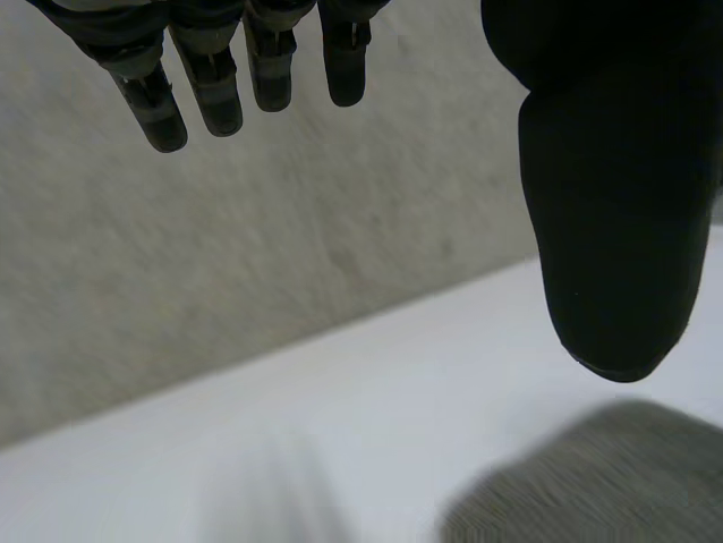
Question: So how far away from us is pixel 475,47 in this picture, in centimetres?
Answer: Around 71.6 centimetres.

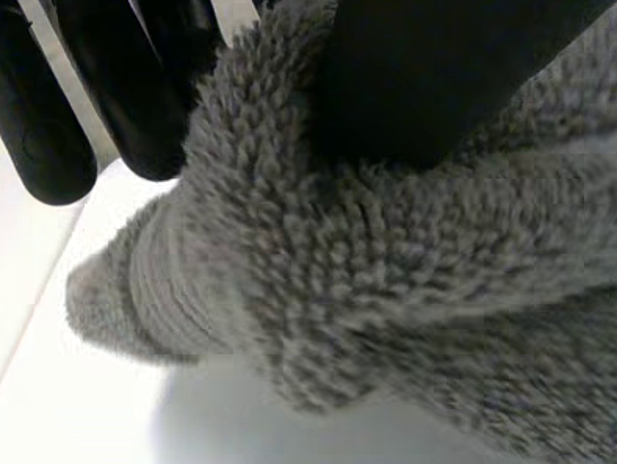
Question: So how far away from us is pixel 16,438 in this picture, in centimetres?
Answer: Around 35.1 centimetres.

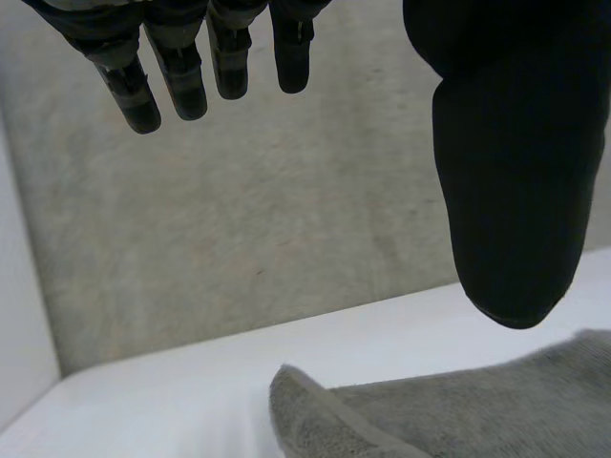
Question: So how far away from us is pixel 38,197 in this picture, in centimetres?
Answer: Around 61.6 centimetres.

